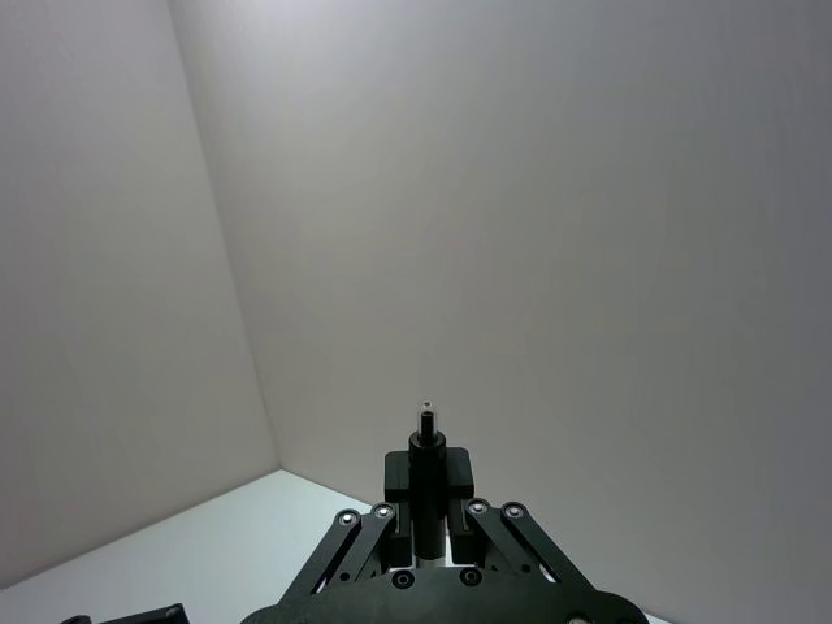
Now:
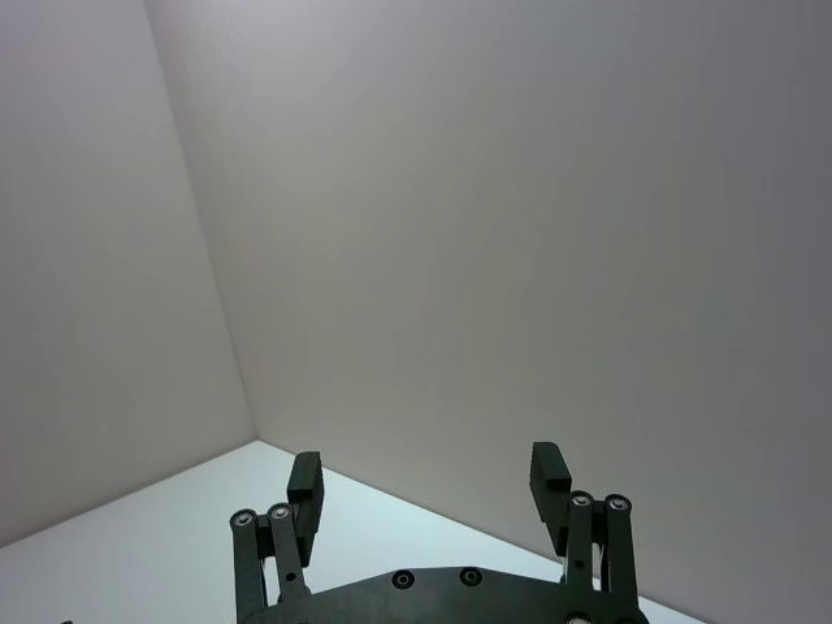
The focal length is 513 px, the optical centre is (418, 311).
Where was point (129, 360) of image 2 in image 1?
[160, 393]
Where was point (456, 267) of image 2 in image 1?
[465, 300]
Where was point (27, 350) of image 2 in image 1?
[70, 386]
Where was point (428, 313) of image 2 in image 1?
[440, 343]
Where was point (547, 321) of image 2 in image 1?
[550, 348]
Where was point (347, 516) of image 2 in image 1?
hidden
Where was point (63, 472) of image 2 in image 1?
[100, 501]
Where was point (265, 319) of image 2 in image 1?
[287, 351]
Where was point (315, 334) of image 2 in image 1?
[334, 365]
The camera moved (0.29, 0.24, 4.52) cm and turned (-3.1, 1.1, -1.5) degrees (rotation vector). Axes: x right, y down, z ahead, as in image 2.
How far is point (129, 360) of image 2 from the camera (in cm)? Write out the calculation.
Match in image 1: (160, 393)
Lens distortion: small
Without the rotation = (160, 393) rotated by (3.1, -1.1, 1.5) degrees = (148, 359)
Disparity in x = 148 - 129 = 19 px
Pixels from centre = 148 - 418 = -270 px
Depth = (focal length * move right - pixels from centre * move ahead) / disparity = (513 * 0.29 - (-270) * 4.52) / 19 = (148.77 - (-1220.4)) / 19 = 1369.17 / 19 = 72.1 cm
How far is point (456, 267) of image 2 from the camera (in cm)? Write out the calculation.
Match in image 1: (465, 300)
Lens distortion: small
Without the rotation = (465, 300) rotated by (3.1, -1.1, 1.5) degrees = (456, 273)
Disparity in y = 273 - 267 = 6 px, too small to triangulate
Depth: about 46.6 cm
